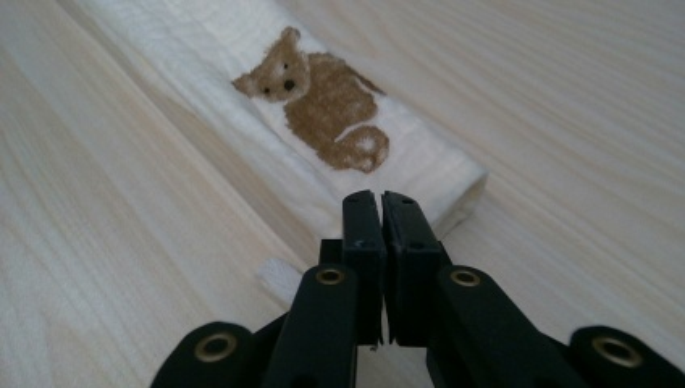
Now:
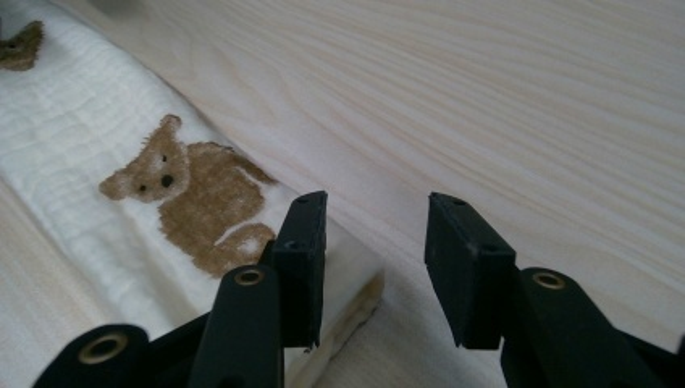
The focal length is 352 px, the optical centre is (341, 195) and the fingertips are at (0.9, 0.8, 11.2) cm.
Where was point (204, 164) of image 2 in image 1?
[323, 71]
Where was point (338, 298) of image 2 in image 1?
[443, 198]
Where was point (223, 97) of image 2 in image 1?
[327, 27]
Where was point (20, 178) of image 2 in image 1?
[162, 59]
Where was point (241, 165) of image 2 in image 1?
[355, 75]
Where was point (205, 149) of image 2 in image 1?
[324, 59]
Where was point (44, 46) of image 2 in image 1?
out of view
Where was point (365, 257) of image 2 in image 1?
[467, 166]
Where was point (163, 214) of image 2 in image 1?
[288, 113]
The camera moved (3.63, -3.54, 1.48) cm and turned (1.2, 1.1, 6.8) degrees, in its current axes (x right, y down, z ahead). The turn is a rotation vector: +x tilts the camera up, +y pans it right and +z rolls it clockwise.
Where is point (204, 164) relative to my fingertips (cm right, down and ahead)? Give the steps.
In image 1: (323, 71)
Lens distortion: small
Corrected for the turn = (323, 71) rotated by (-1.2, -1.1, -6.8) degrees = (302, 82)
Shift in x = 302 - 204 = 98 px
Pixels from centre = 302 - 341 = -39 px
Depth = (focal length × move right - pixels from centre × move ahead) / shift = (352 × 3.63 - (-39) × 1.48) / 98 = (1277.76 - (-57.72)) / 98 = 1335.48 / 98 = 13.6 cm
Right of the camera = (x - centre x) × depth / focal length = (204 - 341) × 13.6 / 352 = -5.3 cm
Down from the camera = (y - centre y) × depth / focal length = (164 - 195) × 13.6 / 352 = -1.2 cm
From the fingertips = (right, down, depth) - fingertips = (-5.3, -1.2, 13.6) - (0.9, 0.8, 11.2) = (-6.2, -2.0, 2.4) cm
Between the fingers? no
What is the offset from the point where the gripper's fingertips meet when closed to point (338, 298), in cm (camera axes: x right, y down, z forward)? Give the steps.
In image 1: (443, 198)
Lens distortion: small
Corrected for the turn = (443, 198) rotated by (-1.2, -1.1, -6.8) degrees = (436, 194)
Shift in y = 194 - 298 = -104 px
Pixels from centre = 194 - 195 = -1 px
Depth = (focal length × move down - pixels from centre × move ahead) / shift = (352 × (-3.54) - (-1) × 1.48) / (-104) = (-1246.08 - (-1.48)) / (-104) = -1244.6 / (-104) = 12.0 cm
Right of the camera = (x - centre x) × depth / focal length = (338 - 341) × 12.0 / 352 = -0.1 cm
Down from the camera = (y - centre y) × depth / focal length = (298 - 195) × 12.0 / 352 = 3.5 cm
From the fingertips = (right, down, depth) - fingertips = (-0.1, 3.5, 12.0) - (0.9, 0.8, 11.2) = (-1.0, 2.7, 0.8) cm
Between the fingers? no
